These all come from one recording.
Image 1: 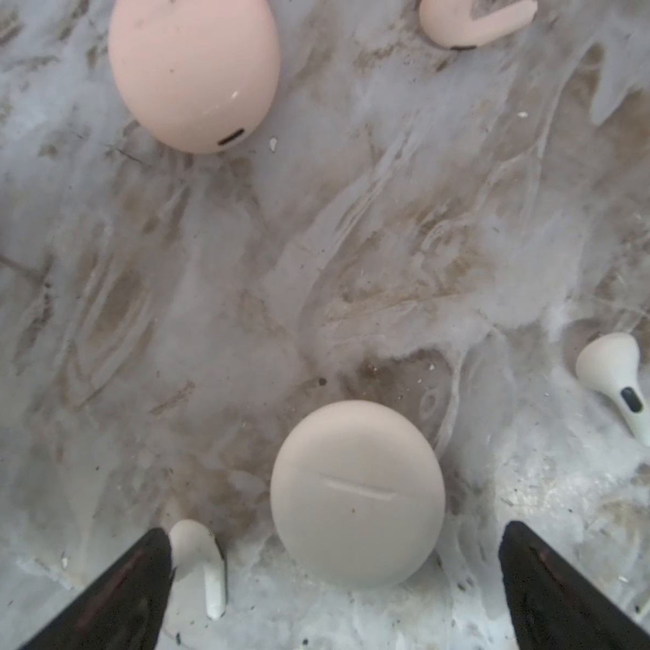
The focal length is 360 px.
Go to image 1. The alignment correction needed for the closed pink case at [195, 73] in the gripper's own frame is 3.7 cm to the left and 10.5 cm up.
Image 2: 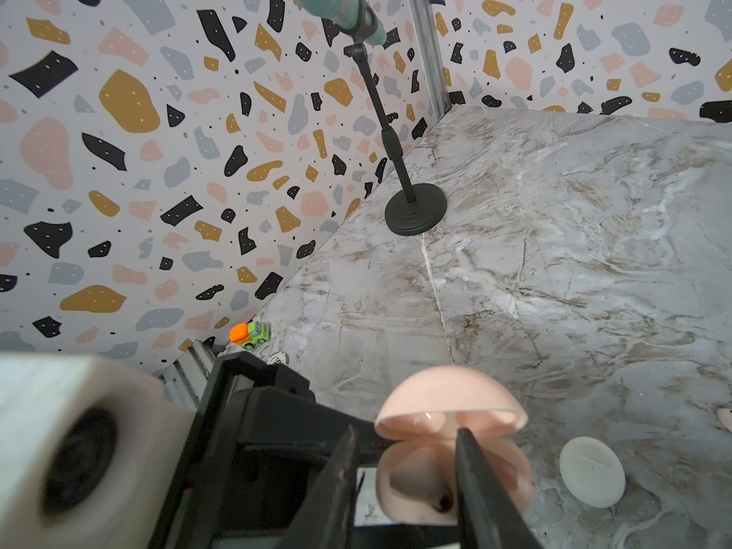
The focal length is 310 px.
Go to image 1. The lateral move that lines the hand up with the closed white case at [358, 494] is 0.8 cm to the right.
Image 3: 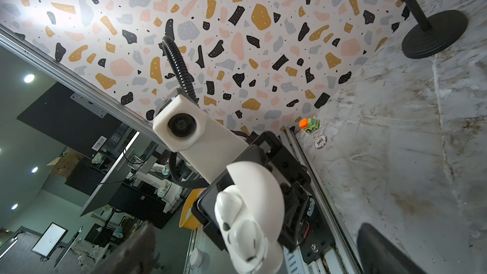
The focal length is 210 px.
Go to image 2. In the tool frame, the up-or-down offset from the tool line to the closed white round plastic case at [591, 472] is 17.5 cm down.
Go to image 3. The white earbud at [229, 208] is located 2.1 cm from the end effector's fingertips.
